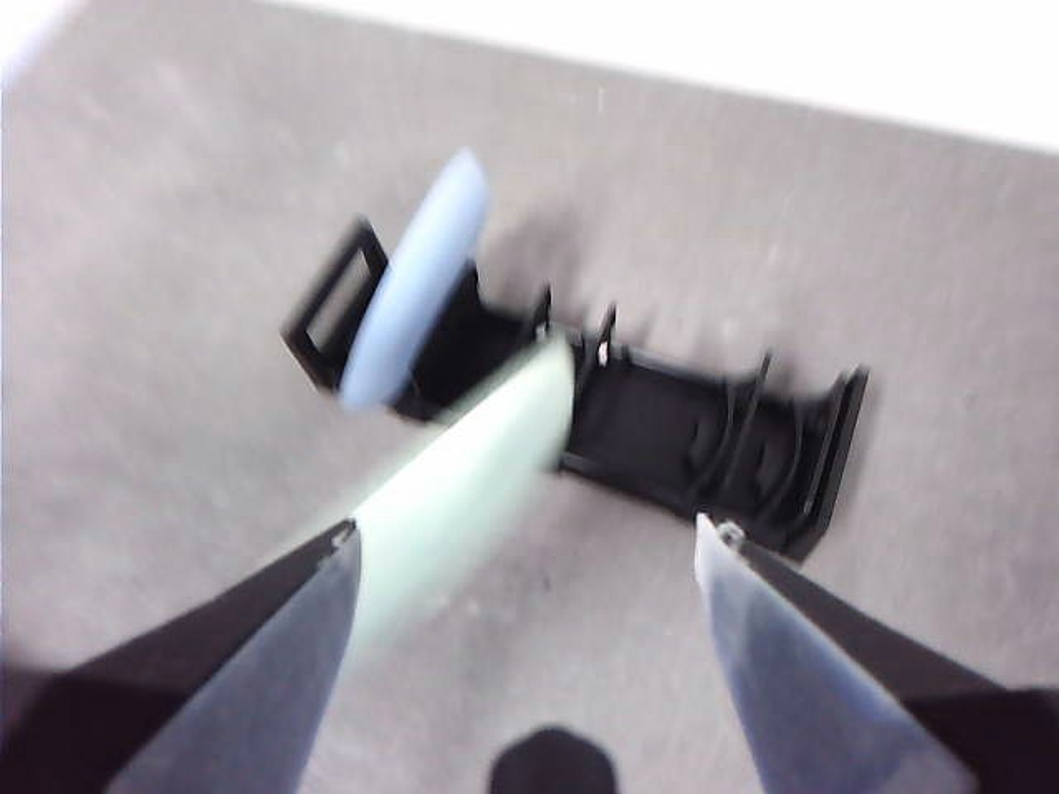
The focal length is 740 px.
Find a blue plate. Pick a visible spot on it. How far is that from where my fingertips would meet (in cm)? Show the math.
Where the fingertips would meet: at (542, 538), depth ≈ 13.4 cm
Blue plate: at (416, 282), depth ≈ 45.2 cm
Forward = object depth - fingertip depth = 45.2 - 13.4 = 31.8 cm
Right of the fingertips ≈ -7.7 cm
Down from the fingertips ≈ -9.4 cm
Total distance = sqrt(forward^2 + right^2 + down^2) = sqrt(31.8^2 + (-7.7)^2 + (-9.4)^2) = 34.0 cm
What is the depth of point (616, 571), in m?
0.529
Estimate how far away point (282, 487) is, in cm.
57.8
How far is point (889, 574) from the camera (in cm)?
51.4
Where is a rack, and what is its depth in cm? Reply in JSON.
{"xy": [712, 437], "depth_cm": 55.4}
